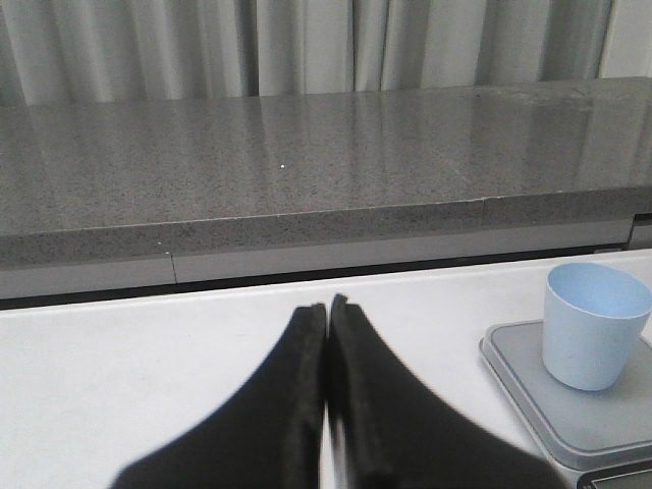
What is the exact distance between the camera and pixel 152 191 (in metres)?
0.625

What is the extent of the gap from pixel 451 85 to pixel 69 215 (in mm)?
893

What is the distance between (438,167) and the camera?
685 mm

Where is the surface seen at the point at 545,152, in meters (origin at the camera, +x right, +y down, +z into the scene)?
(0.321, -0.102, 0.739)

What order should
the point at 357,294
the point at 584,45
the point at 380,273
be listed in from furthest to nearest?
the point at 584,45 → the point at 380,273 → the point at 357,294

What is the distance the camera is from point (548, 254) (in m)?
0.663

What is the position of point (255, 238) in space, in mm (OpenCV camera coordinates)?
(-82, 19, 570)

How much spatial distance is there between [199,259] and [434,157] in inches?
14.28

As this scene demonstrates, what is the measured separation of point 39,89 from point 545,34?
1.084m

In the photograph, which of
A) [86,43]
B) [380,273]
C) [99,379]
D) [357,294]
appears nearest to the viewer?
[99,379]

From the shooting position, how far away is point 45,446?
0.403m

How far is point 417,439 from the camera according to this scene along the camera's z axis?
0.216 ft

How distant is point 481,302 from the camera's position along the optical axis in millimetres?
569

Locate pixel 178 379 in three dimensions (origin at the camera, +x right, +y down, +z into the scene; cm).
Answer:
(-13.8, 14.6, 46.7)

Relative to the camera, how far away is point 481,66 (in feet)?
3.811

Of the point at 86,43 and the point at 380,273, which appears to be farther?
the point at 86,43

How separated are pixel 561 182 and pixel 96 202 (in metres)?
0.571

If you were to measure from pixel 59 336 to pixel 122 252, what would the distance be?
0.105 meters

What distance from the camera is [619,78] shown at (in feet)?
3.963

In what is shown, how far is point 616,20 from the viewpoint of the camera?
112.7 centimetres

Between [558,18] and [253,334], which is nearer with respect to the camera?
[253,334]

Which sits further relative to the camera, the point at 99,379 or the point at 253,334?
the point at 253,334

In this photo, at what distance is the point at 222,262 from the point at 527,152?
18.45 inches
